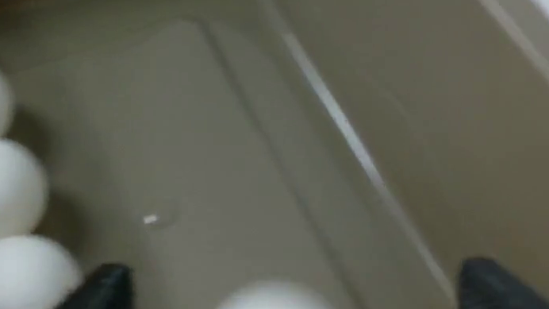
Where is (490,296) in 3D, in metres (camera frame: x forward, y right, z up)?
(0.102, 0.030, -0.020)

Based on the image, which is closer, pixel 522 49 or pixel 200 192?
pixel 522 49

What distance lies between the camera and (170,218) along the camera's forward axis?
0.263 meters

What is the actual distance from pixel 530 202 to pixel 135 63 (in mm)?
165

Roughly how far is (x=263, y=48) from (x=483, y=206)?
117mm

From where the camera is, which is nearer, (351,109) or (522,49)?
(522,49)

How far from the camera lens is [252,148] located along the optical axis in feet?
0.921

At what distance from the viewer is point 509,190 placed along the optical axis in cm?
22.7

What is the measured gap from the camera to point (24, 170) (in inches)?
9.11

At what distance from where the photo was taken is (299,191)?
0.272m

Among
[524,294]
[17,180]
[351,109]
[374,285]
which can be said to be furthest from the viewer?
[351,109]

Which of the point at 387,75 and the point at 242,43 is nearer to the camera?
the point at 387,75

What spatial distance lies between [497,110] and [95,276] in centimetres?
15.0

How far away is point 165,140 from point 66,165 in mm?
38

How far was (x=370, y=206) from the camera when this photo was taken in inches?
10.67

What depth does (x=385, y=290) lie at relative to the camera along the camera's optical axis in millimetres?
255

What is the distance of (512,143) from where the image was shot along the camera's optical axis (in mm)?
220

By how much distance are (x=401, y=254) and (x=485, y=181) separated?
0.143 feet

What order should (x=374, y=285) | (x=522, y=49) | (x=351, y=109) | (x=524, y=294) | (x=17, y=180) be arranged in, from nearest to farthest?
(x=524, y=294) → (x=522, y=49) → (x=17, y=180) → (x=374, y=285) → (x=351, y=109)

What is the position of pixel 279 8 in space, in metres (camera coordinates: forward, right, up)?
(0.318, 0.002, 0.065)

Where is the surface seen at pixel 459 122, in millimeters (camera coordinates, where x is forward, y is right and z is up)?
(241, 62, 11)

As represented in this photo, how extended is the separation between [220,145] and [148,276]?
59mm

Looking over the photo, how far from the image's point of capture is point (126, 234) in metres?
0.259
